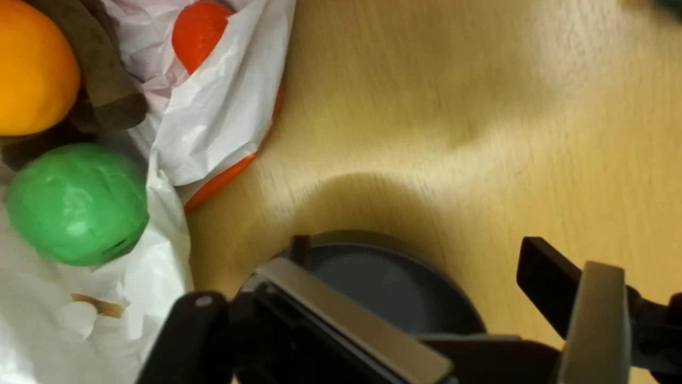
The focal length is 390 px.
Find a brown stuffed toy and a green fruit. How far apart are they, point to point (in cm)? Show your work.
Brown stuffed toy: at (114, 101), depth ~ 24.1 cm
Green fruit: at (80, 206), depth ~ 23.4 cm
Gap across the image ~ 6.6 cm
Depth gap = 24.1 - 23.4 = 0.7 cm
Straight-line distance = sqrt(gap across the image**2 + depth gap**2) = sqrt(6.6**2 + 0.7**2) = 6.6 cm
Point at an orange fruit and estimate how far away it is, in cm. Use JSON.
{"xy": [34, 70], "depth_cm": 20.0}
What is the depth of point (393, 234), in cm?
29.0
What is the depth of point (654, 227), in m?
0.26
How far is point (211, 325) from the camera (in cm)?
9.5
